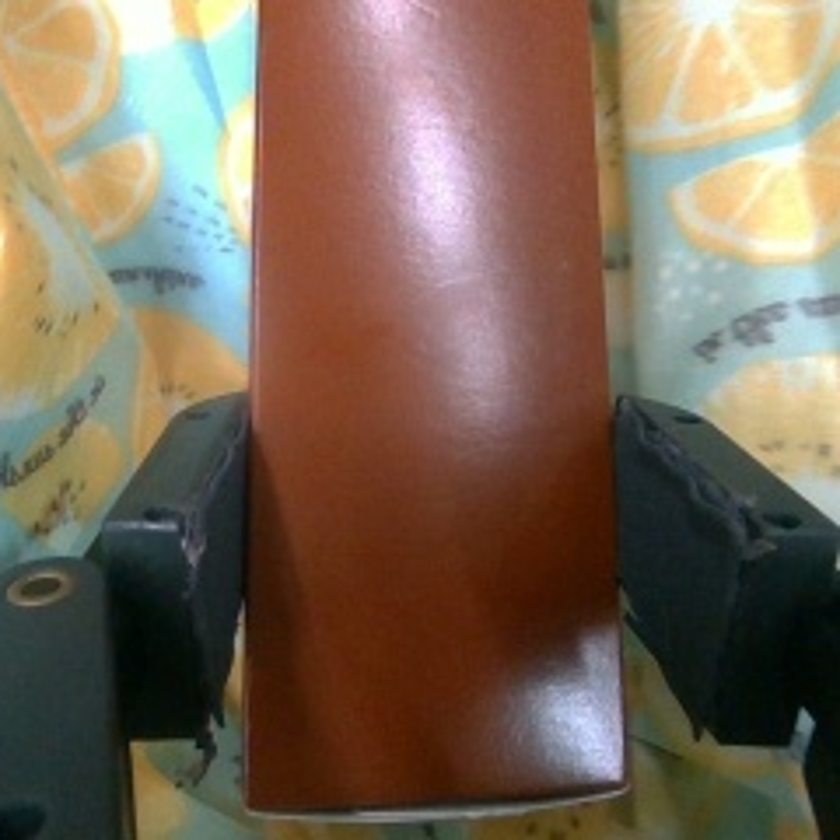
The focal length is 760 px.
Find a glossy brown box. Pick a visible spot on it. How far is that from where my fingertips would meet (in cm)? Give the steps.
Where the fingertips would meet: at (415, 463), depth ≈ 11.2 cm
Glossy brown box: at (432, 684), depth ≈ 8.0 cm
Forward = object depth − fingertip depth = 8.0 − 11.2 = -3.2 cm
Right of the fingertips ≈ -0.1 cm
Down from the fingertips ≈ 2.1 cm
Straight-line distance = √(forward² + right² + down²) = √((-3.2)² + (-0.1)² + 2.1²) = 3.8 cm
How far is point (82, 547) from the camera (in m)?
0.107
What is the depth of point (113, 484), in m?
0.123
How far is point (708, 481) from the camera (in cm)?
7.3
